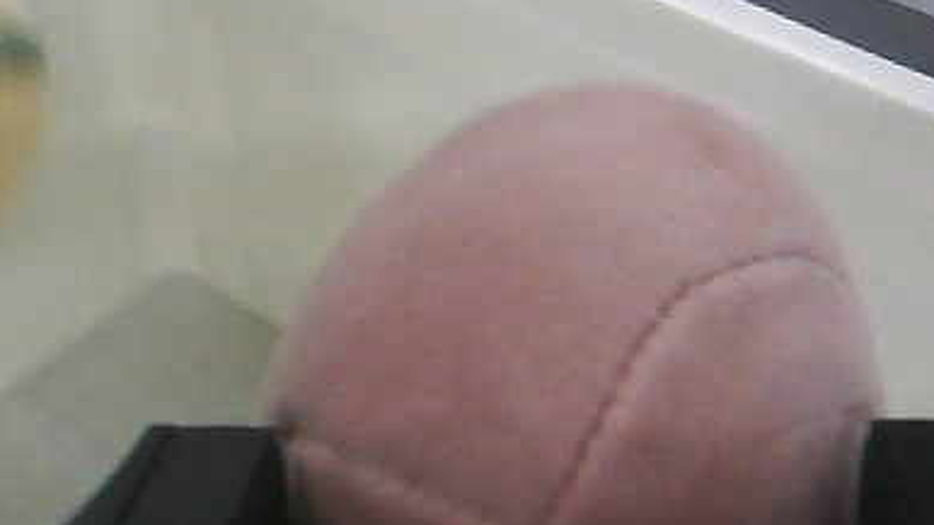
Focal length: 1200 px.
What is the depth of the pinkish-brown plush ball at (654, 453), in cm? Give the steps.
True span ≈ 5.1 cm
Endpoints: (287, 441), (858, 460)
Apparent span = √((858 - 287)² + (460 - 441)²) = 571 px
Distance = focal length × true span / apparent span = 1200 × 5.1 / 571 = 10.7 cm
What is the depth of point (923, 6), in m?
0.92
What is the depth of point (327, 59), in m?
0.38
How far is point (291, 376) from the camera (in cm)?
11.2
